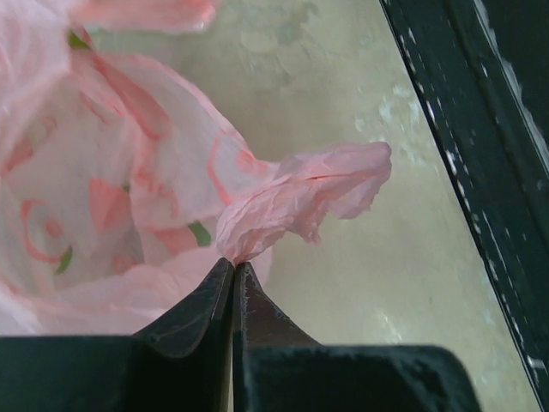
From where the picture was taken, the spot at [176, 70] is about 396 mm away.
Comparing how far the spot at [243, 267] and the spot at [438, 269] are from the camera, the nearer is the spot at [243, 267].
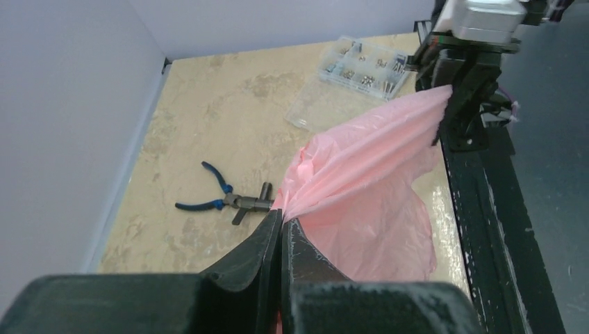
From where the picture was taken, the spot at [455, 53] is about 273 mm away.
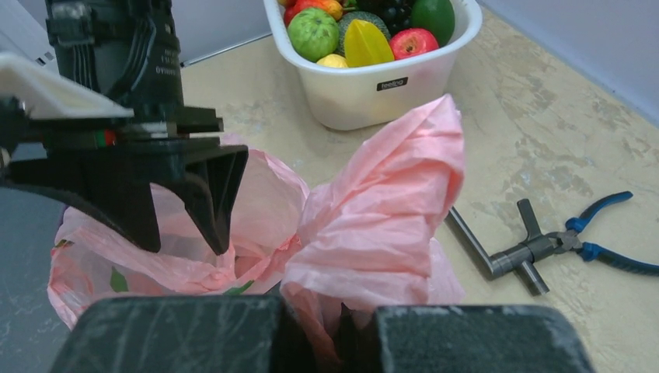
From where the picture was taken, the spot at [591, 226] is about 444 mm away.
